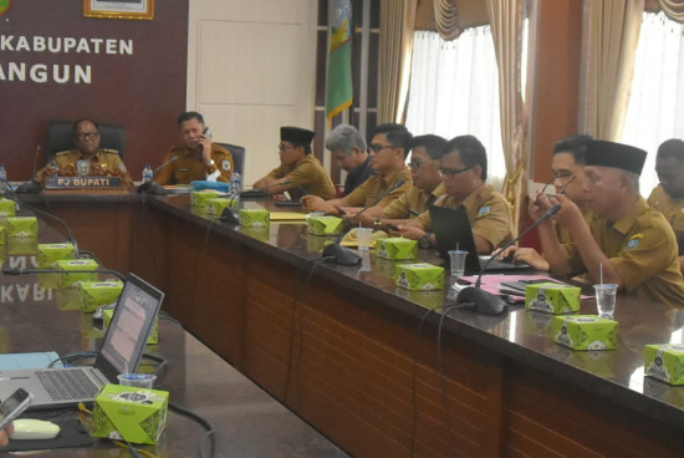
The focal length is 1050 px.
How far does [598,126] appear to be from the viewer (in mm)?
5520

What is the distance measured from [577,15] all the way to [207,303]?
8.56ft

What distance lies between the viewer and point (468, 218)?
11.0 feet

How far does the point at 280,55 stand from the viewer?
7.60 metres

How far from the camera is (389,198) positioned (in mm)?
5227

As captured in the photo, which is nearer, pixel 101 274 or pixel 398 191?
pixel 101 274

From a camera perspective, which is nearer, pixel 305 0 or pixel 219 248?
pixel 219 248

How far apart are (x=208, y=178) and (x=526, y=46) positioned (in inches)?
81.3

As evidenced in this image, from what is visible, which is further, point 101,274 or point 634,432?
point 101,274

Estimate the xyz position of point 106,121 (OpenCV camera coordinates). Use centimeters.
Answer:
(-166, -76, 727)

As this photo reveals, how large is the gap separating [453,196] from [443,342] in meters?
1.64

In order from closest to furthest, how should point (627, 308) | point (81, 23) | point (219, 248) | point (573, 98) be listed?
point (627, 308)
point (219, 248)
point (573, 98)
point (81, 23)

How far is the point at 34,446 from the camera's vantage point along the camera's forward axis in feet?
5.47

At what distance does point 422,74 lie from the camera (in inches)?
287

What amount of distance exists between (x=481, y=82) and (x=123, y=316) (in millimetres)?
4804

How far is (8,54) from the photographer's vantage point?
22.9 ft

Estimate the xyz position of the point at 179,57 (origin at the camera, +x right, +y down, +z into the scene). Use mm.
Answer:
(-1157, -1219, 7365)

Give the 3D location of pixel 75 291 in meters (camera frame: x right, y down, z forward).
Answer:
(-0.72, 0.17, 2.83)

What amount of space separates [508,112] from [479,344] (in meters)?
3.77

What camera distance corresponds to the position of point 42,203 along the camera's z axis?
18.0 ft

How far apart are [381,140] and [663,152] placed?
144 cm

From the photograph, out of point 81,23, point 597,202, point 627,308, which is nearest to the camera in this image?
point 627,308

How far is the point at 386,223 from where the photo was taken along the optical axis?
4.50m
